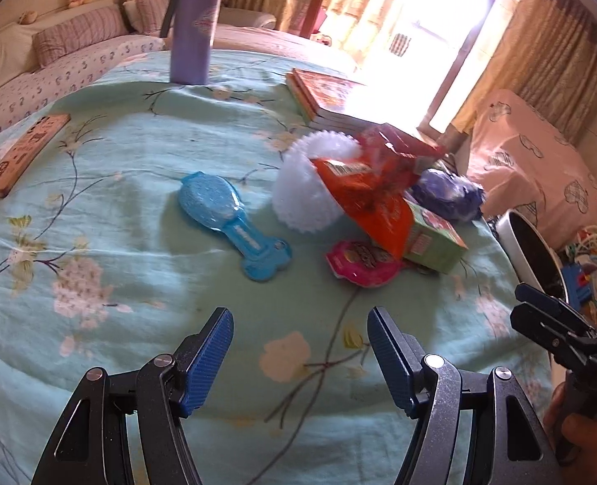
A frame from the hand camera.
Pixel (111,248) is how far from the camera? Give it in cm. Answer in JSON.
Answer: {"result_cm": 14.5}
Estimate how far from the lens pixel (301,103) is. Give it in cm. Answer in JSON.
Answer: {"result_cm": 32.4}
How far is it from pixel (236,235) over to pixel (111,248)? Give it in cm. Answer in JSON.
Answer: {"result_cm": 9.3}
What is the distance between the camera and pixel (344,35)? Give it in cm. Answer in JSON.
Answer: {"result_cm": 261.9}
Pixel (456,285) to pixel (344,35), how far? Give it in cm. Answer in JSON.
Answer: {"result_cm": 378.9}
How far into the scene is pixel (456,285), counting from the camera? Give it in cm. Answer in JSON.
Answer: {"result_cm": 21.2}
